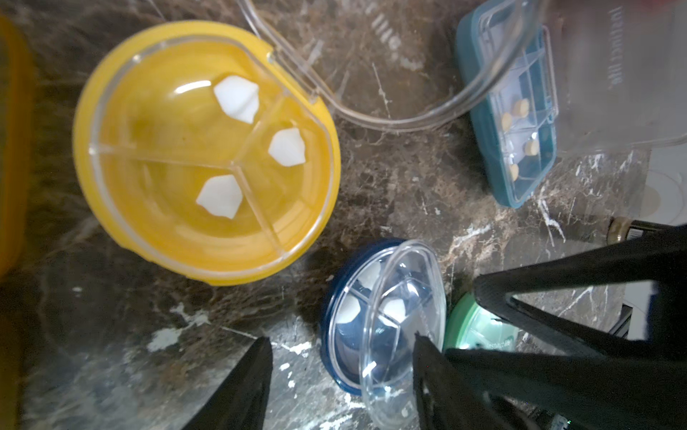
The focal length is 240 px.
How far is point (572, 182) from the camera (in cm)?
24.0
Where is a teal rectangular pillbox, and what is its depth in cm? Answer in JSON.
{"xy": [509, 123], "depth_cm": 15.6}
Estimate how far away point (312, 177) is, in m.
0.10
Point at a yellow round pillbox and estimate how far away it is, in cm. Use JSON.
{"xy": [205, 156], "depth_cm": 8.0}
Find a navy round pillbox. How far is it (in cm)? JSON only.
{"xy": [345, 316], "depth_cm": 11.6}
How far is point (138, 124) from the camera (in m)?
0.07
